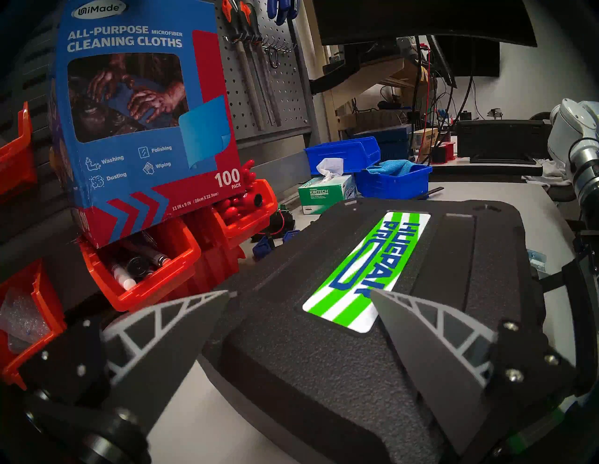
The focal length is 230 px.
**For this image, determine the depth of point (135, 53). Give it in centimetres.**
Approximately 16.2 centimetres.

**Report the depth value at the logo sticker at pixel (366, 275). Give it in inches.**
Maybe 5.7 inches.

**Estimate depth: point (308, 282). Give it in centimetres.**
Approximately 15.2 centimetres.

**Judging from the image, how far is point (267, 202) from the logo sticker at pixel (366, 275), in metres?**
Estimated: 0.231 metres.

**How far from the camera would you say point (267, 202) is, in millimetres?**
344 millimetres or so.

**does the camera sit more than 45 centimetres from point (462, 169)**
Yep

